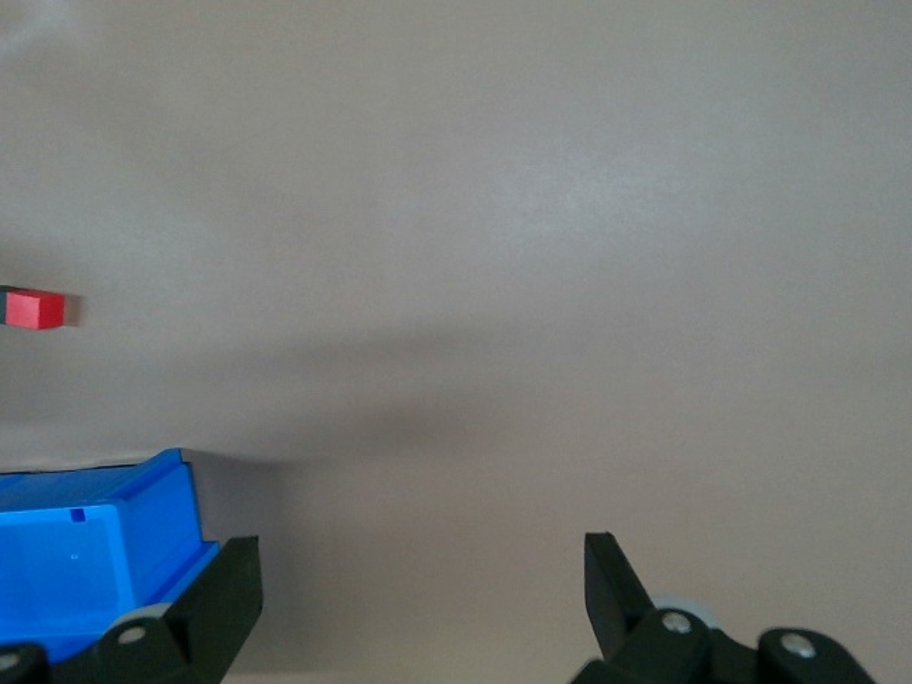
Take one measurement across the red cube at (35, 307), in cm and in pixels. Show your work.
True size ~ 3.9 cm
Edges: (35, 291), (35, 328)
Apparent size = 328 - 291 = 37 px
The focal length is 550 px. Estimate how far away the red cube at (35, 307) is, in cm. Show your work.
Depth = focal length * true size / apparent size = 550 * 3.9 / 37 = 58.0 cm
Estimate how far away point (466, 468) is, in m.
0.605
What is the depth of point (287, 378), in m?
0.603
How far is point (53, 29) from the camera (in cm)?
56.3
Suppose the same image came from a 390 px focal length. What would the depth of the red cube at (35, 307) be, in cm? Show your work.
Depth = focal length * true size / apparent size = 390 * 3.9 / 37 = 41.1 cm
